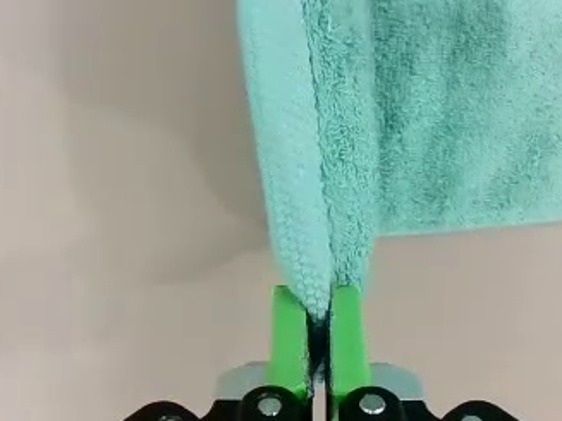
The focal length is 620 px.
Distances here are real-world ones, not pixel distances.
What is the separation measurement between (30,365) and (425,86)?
0.195 metres

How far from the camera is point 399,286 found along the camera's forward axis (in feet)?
0.803

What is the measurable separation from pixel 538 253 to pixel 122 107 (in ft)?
0.573

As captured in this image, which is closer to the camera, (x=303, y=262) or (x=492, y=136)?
(x=303, y=262)

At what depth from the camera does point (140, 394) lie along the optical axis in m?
0.256

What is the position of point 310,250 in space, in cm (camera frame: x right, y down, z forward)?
(0.6, 0.9, 13.6)

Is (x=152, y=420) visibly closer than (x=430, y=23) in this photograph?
Yes

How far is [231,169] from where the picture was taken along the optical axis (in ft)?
0.718

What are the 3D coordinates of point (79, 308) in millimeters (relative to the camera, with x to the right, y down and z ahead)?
(-80, 39, 237)

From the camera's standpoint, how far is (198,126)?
21.2 centimetres

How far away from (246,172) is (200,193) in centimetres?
1.8

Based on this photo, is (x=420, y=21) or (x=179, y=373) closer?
(x=420, y=21)

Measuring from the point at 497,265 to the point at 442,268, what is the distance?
24 millimetres

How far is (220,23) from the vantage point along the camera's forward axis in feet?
0.651

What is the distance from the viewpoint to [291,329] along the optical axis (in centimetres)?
13.2

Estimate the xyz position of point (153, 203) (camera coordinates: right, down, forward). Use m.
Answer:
(-0.046, -0.002, 0.222)

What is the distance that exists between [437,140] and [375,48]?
42mm

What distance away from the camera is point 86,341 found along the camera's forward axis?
9.57 inches

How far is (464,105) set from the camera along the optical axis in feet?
0.708

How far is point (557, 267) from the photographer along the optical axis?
24.9 centimetres

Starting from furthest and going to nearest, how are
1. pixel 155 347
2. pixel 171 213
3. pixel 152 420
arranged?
pixel 155 347, pixel 171 213, pixel 152 420

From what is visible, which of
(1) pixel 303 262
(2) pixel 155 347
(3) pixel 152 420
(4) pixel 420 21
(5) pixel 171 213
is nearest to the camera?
(3) pixel 152 420

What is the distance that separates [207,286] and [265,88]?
12.4cm
